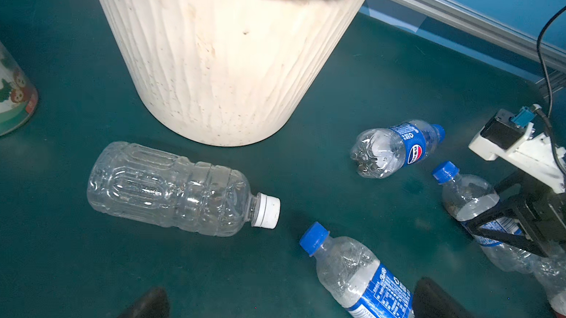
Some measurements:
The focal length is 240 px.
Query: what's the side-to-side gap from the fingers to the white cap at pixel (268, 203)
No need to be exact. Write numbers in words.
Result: left: two centimetres
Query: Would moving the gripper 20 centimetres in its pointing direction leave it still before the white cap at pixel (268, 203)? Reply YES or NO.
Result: NO
